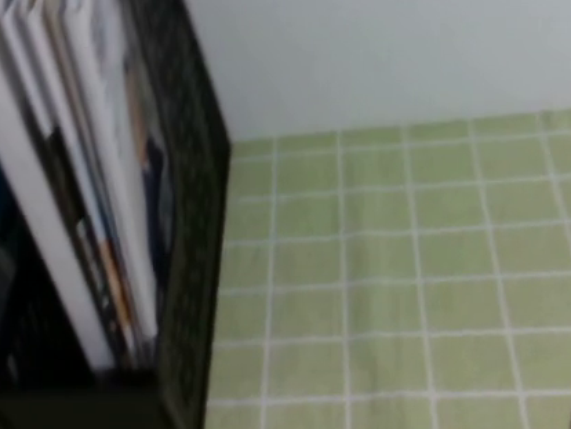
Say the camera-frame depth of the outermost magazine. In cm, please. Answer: 36.2 cm, roughly.
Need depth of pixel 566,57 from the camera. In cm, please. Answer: Its depth is about 58.4 cm.
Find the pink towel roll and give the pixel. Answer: I don't see the pink towel roll anywhere in the frame.
